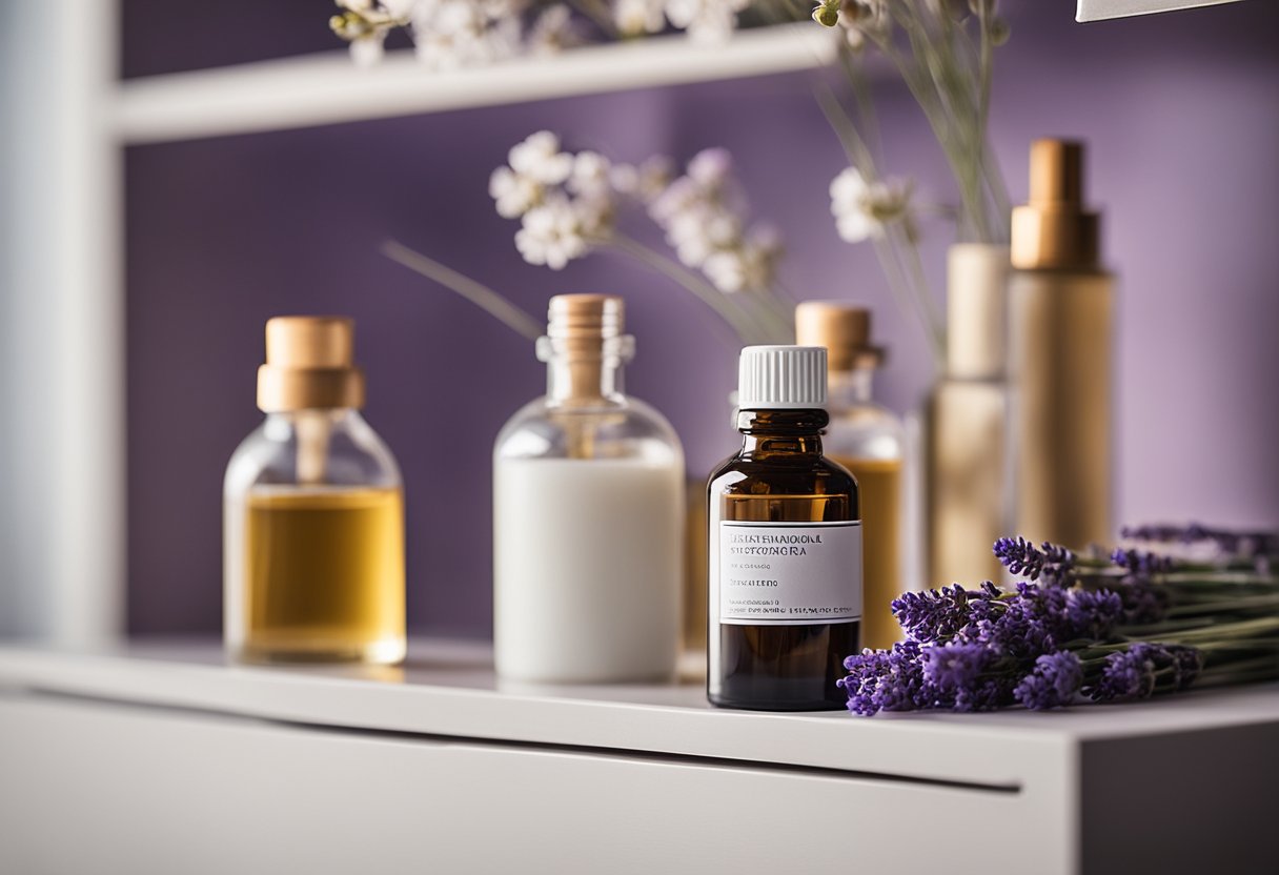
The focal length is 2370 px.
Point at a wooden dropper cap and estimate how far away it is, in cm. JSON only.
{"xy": [309, 365], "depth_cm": 64.1}
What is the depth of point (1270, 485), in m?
0.667
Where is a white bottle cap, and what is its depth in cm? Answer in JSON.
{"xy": [782, 378], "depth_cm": 54.3}
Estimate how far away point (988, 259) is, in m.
0.647
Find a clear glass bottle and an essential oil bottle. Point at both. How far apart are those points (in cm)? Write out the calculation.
Clear glass bottle: at (586, 517), depth: about 59.7 cm
Essential oil bottle: at (782, 544), depth: about 53.4 cm
Offset in the image plane: about 4.6 cm
Depth offset = 59.7 - 53.4 = 6.3 cm
Distance = sqrt(offset in the image plane^2 + depth offset^2) = sqrt(4.6^2 + 6.3^2) = 7.8 cm
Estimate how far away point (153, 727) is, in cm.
62.3
